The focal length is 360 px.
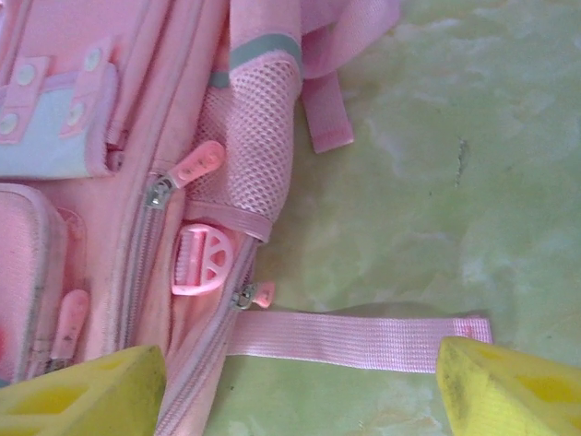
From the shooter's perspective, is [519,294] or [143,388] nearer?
[143,388]

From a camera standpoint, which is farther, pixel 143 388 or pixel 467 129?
pixel 467 129

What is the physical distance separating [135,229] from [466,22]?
21.1cm

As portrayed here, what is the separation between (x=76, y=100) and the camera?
19.3cm

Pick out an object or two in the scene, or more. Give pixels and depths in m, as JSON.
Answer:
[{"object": "loose pink strap", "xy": [355, 340], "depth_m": 0.191}]

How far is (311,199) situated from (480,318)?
4.32 inches

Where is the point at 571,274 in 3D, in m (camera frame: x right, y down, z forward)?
(0.129, 0.026, 0.163)

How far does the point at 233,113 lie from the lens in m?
0.178

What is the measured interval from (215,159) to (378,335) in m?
0.123

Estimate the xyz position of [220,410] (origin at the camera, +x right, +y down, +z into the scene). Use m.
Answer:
(-0.042, 0.115, 0.213)

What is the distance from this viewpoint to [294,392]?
199 mm

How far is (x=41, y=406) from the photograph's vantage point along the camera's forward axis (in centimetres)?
7.0

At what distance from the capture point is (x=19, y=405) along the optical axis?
0.066 m

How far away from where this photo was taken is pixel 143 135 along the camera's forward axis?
6.95 inches

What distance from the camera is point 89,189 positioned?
0.606 ft

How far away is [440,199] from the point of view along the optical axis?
0.190m

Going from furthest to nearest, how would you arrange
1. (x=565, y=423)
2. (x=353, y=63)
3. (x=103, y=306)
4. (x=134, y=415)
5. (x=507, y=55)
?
1. (x=353, y=63)
2. (x=507, y=55)
3. (x=103, y=306)
4. (x=134, y=415)
5. (x=565, y=423)

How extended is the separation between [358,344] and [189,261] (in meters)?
0.098
